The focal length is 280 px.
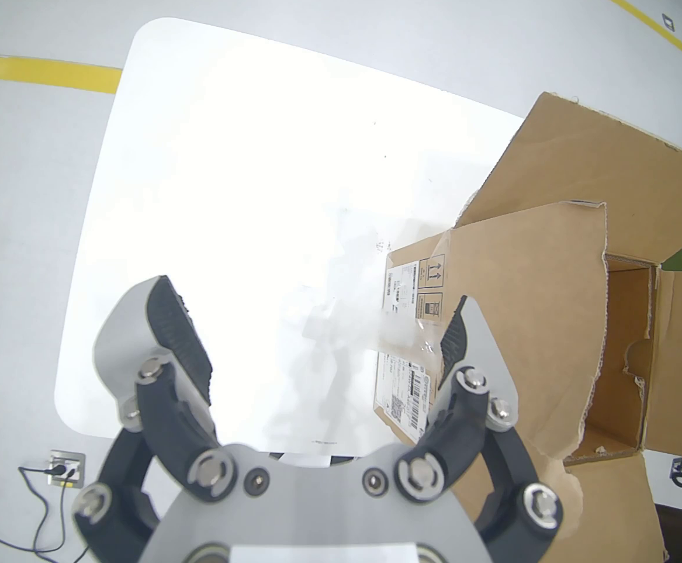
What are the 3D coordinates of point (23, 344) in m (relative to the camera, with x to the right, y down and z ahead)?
(-1.003, 0.200, 0.751)

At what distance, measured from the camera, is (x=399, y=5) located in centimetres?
118.2

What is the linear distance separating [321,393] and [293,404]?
0.044 metres

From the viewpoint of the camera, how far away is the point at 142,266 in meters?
0.346

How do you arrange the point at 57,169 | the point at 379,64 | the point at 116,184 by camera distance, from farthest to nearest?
the point at 379,64
the point at 57,169
the point at 116,184

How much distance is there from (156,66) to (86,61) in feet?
3.063

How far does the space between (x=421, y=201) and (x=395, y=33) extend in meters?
1.176

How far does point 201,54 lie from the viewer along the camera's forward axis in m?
0.377

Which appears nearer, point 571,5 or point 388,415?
point 388,415

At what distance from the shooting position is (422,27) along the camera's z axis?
47.34 inches

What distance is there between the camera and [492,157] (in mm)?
485

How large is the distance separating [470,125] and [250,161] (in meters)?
0.370

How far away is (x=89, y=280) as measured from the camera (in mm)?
329

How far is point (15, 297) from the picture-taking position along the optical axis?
0.759 m

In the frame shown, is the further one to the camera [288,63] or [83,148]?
[83,148]

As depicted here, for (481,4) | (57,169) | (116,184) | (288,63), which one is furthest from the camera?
(481,4)

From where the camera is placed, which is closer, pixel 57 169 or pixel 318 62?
pixel 318 62

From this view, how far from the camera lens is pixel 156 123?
35.8cm

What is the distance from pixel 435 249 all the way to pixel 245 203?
0.851 feet

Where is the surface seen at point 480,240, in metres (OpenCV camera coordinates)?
(0.112, -0.033, 0.231)

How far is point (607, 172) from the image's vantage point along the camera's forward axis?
0.237m

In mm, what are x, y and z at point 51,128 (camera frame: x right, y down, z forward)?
(-989, -525, 821)

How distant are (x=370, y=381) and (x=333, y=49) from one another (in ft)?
4.171
